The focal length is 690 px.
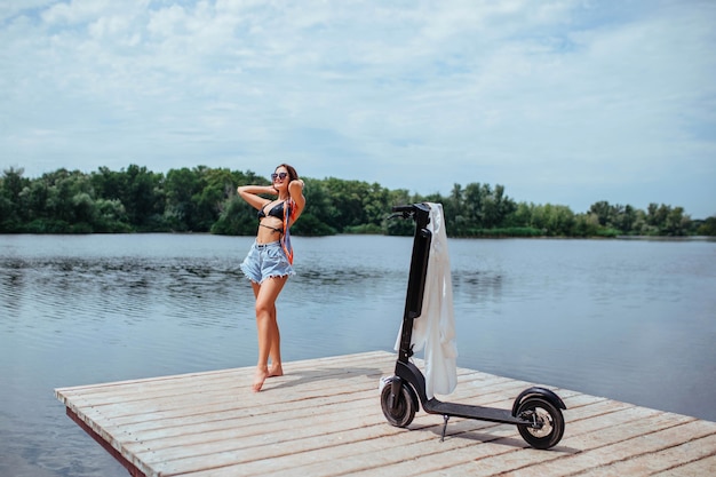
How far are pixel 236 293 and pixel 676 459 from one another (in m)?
16.6

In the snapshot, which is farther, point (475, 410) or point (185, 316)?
point (185, 316)

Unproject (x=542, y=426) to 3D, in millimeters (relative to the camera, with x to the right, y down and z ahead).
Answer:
(1199, 1217, 4461)

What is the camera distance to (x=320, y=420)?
5.04 meters

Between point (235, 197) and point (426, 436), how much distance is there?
216 ft

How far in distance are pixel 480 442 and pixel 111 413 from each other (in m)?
2.71

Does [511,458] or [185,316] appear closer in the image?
[511,458]

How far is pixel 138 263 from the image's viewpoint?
29859mm

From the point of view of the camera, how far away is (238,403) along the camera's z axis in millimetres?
5488

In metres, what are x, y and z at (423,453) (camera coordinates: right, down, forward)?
(0.41, 1.36, 4.34)

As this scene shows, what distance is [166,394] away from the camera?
575 cm

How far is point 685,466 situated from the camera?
422cm

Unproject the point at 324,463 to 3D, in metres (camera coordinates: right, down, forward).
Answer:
(-0.20, 1.34, 4.09)

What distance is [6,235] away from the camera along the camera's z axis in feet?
190

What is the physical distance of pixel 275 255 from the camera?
624 cm

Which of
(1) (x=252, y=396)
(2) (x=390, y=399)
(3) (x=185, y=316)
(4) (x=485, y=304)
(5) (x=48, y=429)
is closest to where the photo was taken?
(2) (x=390, y=399)

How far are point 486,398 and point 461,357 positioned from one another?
6.17 meters

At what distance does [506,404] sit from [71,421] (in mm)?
4539

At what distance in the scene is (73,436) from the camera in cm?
672

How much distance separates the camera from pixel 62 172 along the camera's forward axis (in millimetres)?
68000

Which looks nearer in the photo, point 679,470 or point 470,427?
point 679,470

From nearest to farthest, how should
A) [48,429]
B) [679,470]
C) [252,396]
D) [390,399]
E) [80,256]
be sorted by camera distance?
[679,470] → [390,399] → [252,396] → [48,429] → [80,256]

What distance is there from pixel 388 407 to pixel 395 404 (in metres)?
0.07
